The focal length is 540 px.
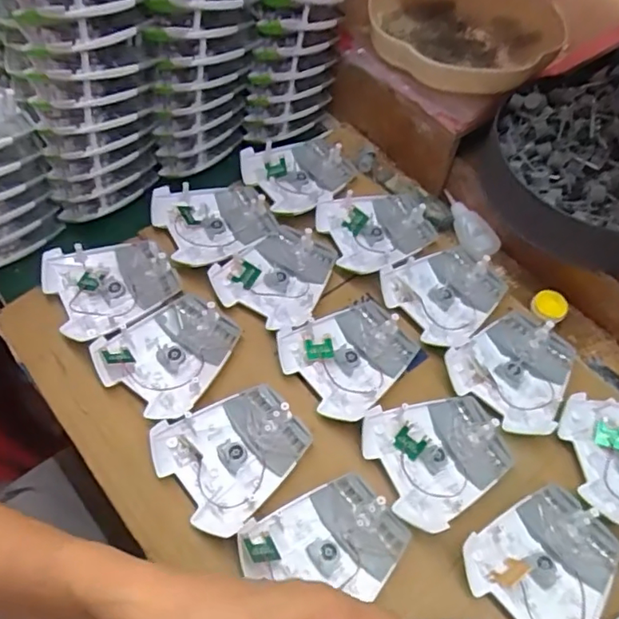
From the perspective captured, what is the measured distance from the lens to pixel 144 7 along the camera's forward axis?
1.440 ft

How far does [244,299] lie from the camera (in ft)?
1.63

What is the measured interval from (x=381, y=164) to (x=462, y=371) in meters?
0.27

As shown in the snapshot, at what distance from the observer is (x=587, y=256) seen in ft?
1.62

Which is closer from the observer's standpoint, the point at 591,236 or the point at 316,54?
the point at 591,236

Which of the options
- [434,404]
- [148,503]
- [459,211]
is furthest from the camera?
[459,211]

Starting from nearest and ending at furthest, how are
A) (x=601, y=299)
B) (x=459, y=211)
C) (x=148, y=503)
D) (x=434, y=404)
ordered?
(x=148, y=503)
(x=434, y=404)
(x=601, y=299)
(x=459, y=211)

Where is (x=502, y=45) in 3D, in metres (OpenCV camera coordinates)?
(0.212, -0.288, 0.597)

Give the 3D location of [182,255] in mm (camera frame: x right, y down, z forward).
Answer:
(-120, -51, 512)

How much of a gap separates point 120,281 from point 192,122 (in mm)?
177

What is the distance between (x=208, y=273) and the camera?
49.5cm

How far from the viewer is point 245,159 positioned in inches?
22.57

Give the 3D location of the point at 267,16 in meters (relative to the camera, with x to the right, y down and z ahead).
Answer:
(-0.039, -0.279, 0.526)

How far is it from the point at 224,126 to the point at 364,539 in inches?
16.96

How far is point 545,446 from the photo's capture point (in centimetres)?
44.0

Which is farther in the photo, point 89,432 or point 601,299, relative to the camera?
point 601,299

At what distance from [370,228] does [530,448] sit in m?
0.26

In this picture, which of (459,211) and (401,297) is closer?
(401,297)

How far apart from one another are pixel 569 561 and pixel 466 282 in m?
0.25

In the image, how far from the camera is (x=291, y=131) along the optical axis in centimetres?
62.4

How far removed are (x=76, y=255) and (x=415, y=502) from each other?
14.46 inches

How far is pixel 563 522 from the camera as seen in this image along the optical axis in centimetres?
40.3

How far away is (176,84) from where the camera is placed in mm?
504
